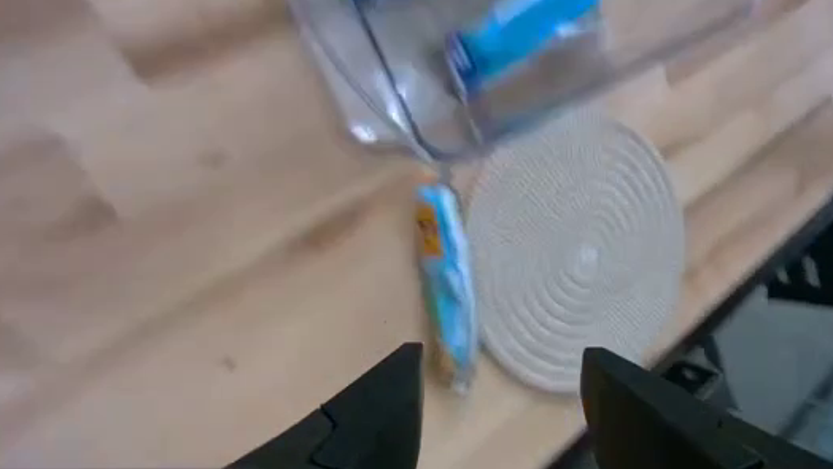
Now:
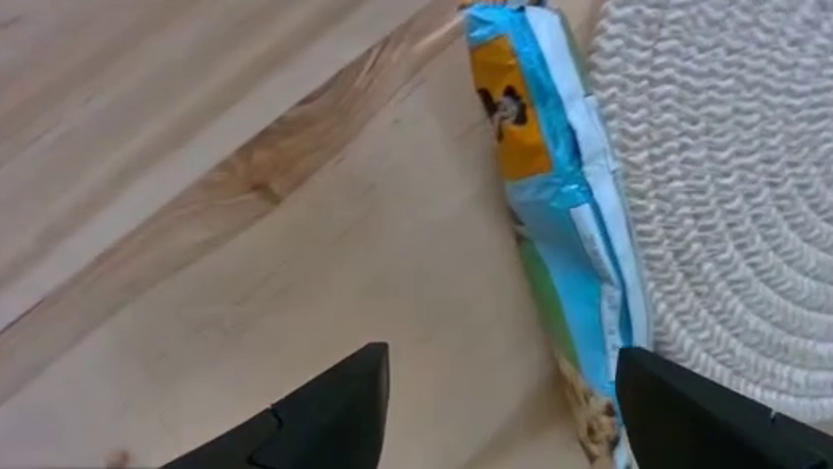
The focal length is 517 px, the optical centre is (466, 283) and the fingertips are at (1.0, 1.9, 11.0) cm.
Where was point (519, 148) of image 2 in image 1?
[430, 246]
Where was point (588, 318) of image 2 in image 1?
[450, 320]
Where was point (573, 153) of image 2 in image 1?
[453, 252]
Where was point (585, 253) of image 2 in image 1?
[453, 293]
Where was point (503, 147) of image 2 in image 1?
[424, 244]
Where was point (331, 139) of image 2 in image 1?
[350, 227]
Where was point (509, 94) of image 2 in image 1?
[430, 223]
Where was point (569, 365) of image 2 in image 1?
[439, 340]
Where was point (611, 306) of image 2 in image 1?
[461, 316]
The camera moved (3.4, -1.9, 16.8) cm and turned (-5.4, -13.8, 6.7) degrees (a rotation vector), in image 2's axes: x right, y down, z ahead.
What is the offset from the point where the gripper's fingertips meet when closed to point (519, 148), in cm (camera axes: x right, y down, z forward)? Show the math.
Same point in image 1: (430, 246)
Lens distortion: small
Without the rotation = (430, 246) rotated by (5.4, 13.8, -6.7) degrees = (548, 193)
Parallax in y = 193 - 148 = 45 px
Pixels from centre = 193 - 283 = -90 px
Depth = (focal length * move down - pixels from centre * move ahead) / parallax = (517 * (-1.9) - (-90) * 16.8) / 45 = (-982.3 - (-1512)) / 45 = 529.7 / 45 = 11.8 cm
Right of the camera = (x - centre x) * depth / focal length = (519 - 466) * 11.8 / 517 = 1.2 cm
Down from the camera = (y - centre y) * depth / focal length = (148 - 283) * 11.8 / 517 = -3.1 cm
From the fingertips = (right, down, depth) - fingertips = (1.2, -3.1, 11.8) - (1.0, 1.9, 11.0) = (0.2, -5.0, 0.8) cm
Between the fingers? no
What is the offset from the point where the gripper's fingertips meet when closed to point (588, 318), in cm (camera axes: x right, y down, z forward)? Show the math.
Same point in image 1: (450, 320)
Lens distortion: small
Without the rotation = (450, 320) rotated by (5.4, 13.8, -6.7) degrees = (578, 266)
Parallax in y = 266 - 318 = -52 px
Pixels from centre = 266 - 283 = -17 px
Depth = (focal length * move down - pixels from centre * move ahead) / parallax = (517 * (-1.9) - (-17) * 16.8) / (-52) = (-982.3 - (-285.6)) / (-52) = -696.7 / (-52) = 13.4 cm
Right of the camera = (x - centre x) * depth / focal length = (588 - 466) * 13.4 / 517 = 3.2 cm
Down from the camera = (y - centre y) * depth / focal length = (318 - 283) * 13.4 / 517 = 0.9 cm
From the fingertips = (right, down, depth) - fingertips = (3.2, 0.9, 13.4) - (1.0, 1.9, 11.0) = (2.2, -1.0, 2.4) cm
Between the fingers? no
